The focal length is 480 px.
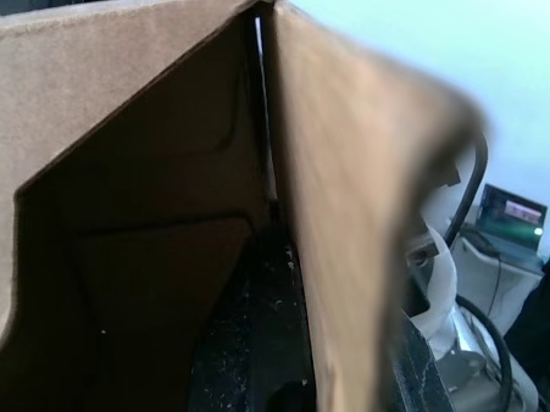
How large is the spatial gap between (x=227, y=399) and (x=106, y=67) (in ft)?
0.139

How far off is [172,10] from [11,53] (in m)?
0.019

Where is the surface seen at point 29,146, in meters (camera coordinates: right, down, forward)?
(-0.028, -0.007, 0.053)

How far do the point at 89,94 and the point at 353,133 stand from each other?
31 mm

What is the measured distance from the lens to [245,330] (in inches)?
2.61

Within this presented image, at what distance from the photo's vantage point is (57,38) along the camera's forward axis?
5.4 centimetres

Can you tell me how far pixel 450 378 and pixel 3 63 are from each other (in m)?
0.273

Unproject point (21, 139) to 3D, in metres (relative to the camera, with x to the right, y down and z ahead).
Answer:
(-0.029, -0.008, 0.053)

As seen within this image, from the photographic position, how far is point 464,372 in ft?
0.882

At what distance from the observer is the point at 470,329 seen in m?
0.274

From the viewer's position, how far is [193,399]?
60 mm

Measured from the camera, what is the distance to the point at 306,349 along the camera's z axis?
0.212 feet

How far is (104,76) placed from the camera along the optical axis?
2.11 inches

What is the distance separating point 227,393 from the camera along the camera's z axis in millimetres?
60

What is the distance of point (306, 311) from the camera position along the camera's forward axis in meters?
0.070

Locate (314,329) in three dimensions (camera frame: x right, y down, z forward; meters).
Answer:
(0.005, 0.017, 0.067)
